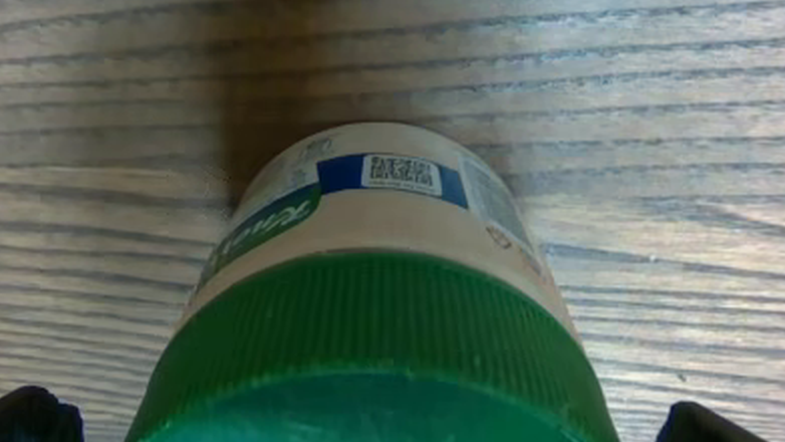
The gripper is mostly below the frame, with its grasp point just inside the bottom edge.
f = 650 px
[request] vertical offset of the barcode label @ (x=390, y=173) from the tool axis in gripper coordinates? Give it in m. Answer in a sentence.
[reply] Move the gripper 0.027 meters up.
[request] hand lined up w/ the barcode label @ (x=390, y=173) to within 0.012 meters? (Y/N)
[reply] N
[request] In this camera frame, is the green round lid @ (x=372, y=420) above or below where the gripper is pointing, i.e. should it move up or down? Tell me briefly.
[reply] Up in the wrist-cam view.
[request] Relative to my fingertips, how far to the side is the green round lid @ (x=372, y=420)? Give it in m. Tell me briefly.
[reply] Around 0.002 meters to the right.
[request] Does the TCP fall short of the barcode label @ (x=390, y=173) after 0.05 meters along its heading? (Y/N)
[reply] N
